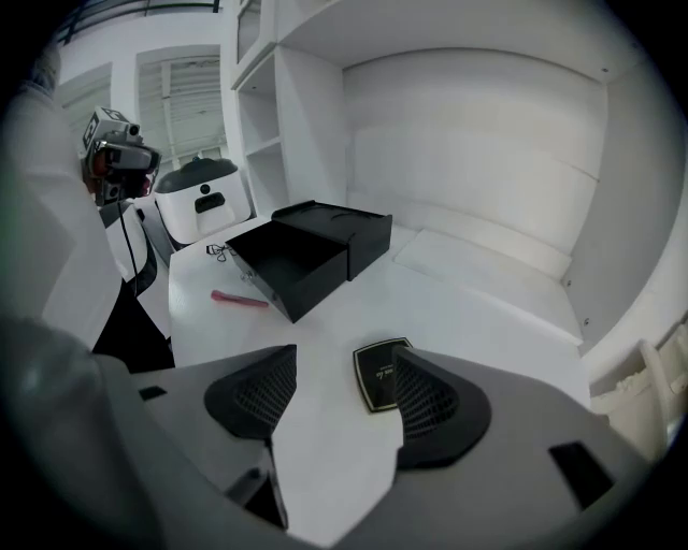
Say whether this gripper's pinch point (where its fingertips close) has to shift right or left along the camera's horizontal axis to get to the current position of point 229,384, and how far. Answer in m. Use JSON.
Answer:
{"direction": "left", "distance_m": 0.034}

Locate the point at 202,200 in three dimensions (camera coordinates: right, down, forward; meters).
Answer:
(-0.737, -0.368, 0.654)

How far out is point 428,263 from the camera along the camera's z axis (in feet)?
0.937

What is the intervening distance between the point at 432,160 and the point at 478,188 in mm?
132

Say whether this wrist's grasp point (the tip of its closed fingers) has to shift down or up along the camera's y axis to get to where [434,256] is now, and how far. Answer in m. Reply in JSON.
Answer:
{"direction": "up", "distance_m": 0.083}

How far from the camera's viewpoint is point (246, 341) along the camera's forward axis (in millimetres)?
185

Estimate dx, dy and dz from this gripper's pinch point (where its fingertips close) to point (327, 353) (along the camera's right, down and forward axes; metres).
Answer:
(-0.012, 0.043, 0.068)

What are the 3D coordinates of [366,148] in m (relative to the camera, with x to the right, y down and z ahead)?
(0.069, -0.377, 0.432)

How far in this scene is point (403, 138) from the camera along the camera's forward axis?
0.347 metres

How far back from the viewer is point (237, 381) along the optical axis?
0.154 feet

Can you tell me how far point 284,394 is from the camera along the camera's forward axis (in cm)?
7.7

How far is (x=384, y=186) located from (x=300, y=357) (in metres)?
0.491

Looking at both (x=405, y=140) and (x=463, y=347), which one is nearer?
(x=463, y=347)

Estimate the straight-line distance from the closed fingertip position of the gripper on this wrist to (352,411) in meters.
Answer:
0.084

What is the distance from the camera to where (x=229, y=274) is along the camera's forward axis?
0.981 feet

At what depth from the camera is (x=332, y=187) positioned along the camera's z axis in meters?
0.487

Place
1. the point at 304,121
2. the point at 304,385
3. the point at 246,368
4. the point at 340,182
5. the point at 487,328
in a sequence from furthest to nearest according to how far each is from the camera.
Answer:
1. the point at 340,182
2. the point at 304,121
3. the point at 487,328
4. the point at 304,385
5. the point at 246,368

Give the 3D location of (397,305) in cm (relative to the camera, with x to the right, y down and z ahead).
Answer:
(7.7, 5.0, 22.6)

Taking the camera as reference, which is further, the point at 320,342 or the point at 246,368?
the point at 320,342

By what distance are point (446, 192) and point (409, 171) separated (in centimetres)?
11.7

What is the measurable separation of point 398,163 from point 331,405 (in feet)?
1.741

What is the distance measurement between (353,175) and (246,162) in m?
0.387

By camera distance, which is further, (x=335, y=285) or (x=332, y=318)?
(x=335, y=285)

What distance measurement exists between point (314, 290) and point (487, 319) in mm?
257

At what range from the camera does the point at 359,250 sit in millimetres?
261

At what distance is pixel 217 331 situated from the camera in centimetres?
19.4

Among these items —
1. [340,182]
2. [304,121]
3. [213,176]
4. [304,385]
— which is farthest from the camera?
[213,176]
